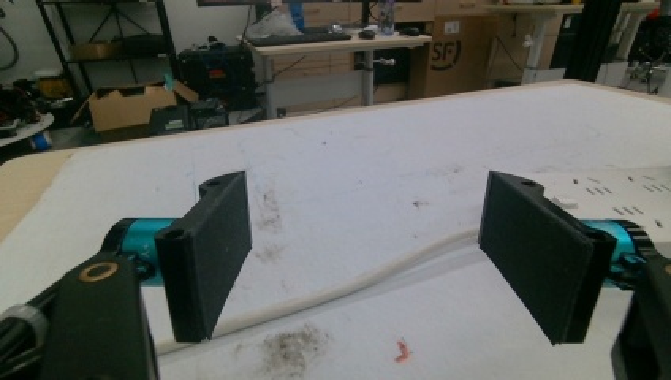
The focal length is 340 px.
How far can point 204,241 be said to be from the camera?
7.4cm

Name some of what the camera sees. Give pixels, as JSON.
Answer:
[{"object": "cord", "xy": [348, 284]}]

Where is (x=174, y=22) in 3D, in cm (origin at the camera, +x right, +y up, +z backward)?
(-128.4, 133.2, -272.0)

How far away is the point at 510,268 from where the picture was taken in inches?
3.77

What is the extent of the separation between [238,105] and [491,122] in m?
2.52

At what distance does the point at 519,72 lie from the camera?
2.59 metres

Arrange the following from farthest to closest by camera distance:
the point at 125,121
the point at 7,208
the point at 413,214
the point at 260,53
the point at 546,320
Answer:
the point at 125,121 → the point at 260,53 → the point at 7,208 → the point at 413,214 → the point at 546,320

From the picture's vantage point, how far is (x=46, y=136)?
2.29 meters

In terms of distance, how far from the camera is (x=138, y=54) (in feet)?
8.66

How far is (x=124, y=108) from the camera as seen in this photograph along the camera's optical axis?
2111 millimetres

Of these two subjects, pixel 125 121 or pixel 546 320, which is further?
pixel 125 121

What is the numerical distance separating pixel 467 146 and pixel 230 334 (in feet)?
1.03

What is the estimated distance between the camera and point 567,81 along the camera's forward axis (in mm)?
630

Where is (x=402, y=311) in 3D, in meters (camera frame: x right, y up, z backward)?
(0.037, -0.067, -0.190)

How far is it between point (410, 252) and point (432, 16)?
2864mm

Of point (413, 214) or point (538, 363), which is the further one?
point (413, 214)

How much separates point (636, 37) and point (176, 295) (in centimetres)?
330.6

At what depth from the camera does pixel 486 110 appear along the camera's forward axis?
49.3 centimetres
